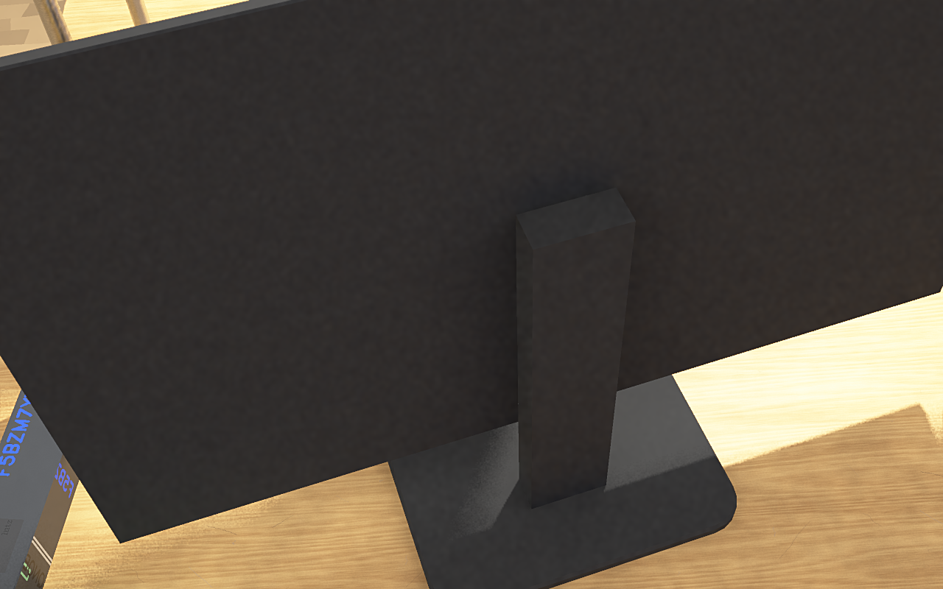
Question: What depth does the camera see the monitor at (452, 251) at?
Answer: 56.9cm

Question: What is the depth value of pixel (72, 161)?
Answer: 45.1cm

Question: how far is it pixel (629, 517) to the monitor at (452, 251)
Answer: 27.6cm

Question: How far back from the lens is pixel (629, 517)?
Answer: 74.9cm

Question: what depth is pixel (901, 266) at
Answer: 72.6cm

